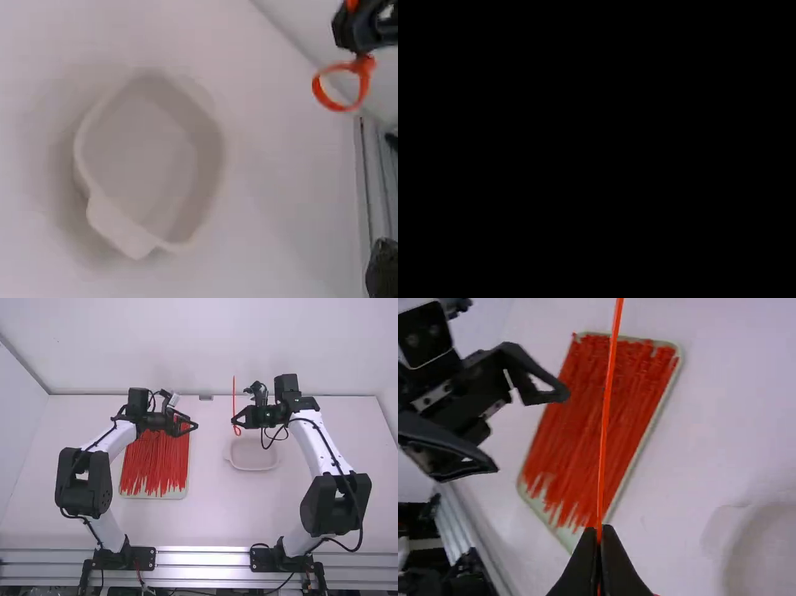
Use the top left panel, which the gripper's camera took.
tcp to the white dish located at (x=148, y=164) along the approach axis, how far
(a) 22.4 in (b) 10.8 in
b
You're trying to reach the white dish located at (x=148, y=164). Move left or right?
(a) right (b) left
b
